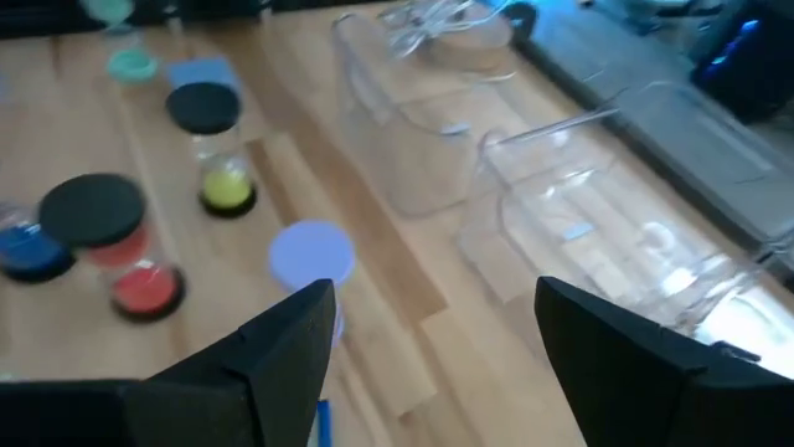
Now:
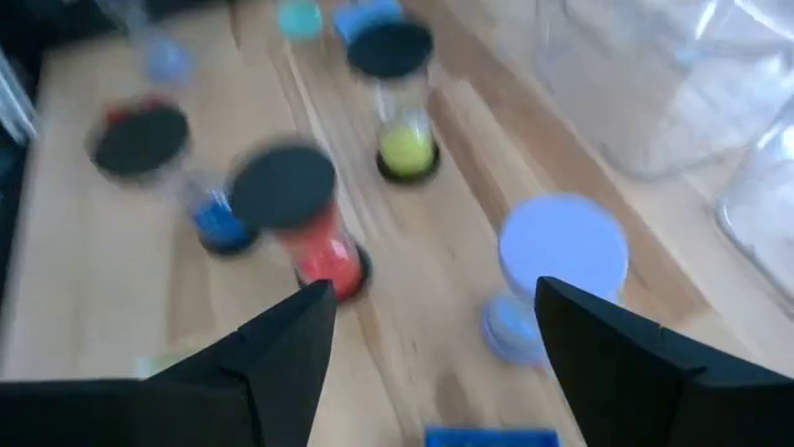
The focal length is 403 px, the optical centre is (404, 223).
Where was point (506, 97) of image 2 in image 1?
[318, 151]
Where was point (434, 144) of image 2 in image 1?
[252, 185]
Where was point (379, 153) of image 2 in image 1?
[201, 190]
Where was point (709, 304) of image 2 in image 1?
[448, 306]
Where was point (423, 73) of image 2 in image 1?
[235, 129]
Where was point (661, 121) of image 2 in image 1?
[428, 176]
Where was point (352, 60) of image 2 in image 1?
[171, 110]
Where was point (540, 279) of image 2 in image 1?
on the gripper
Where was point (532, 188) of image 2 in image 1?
[331, 222]
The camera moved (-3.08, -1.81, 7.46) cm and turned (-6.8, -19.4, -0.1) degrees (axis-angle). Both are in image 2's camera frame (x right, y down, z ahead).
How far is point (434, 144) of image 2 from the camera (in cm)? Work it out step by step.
Match in image 1: (252, 185)
Lens distortion: small
With the camera's turn undone = (252, 185) rotated by (6.8, 19.4, 0.1) degrees = (394, 139)
Disparity in x = 394 − 434 = -40 px
Pixels from centre = 394 − 404 = -10 px
Depth = (focal length × move right − pixels from centre × move ahead) / disparity = (403 × (-3.08) − (-10) × 7.46) / (-40) = (-1241.24 − (-74.6)) / (-40) = -1166.64 / (-40) = 29.2 cm
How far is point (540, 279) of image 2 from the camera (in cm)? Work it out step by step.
Match in image 1: it moves with the camera, so can't triangulate
Estimated depth ≈ 10.6 cm
